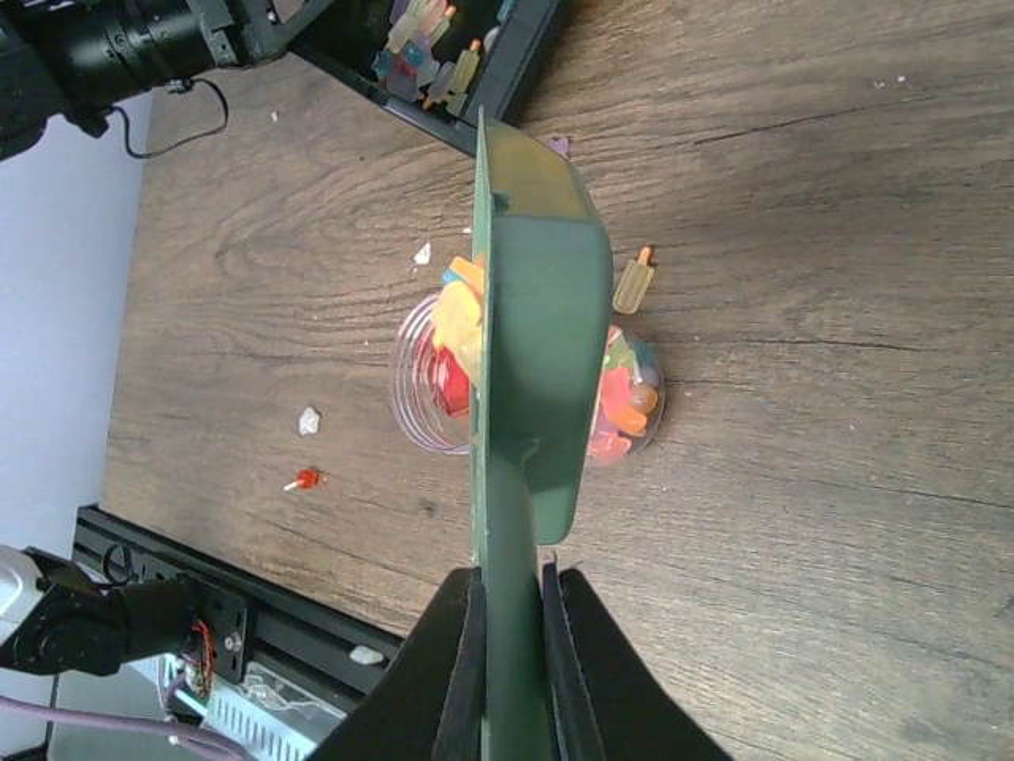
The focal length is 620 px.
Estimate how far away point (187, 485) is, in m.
0.596
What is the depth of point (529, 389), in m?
0.112
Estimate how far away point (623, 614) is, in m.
0.315
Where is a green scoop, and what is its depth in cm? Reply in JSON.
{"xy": [542, 317], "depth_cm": 10.6}
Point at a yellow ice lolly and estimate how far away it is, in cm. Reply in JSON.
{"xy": [634, 282], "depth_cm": 32.7}
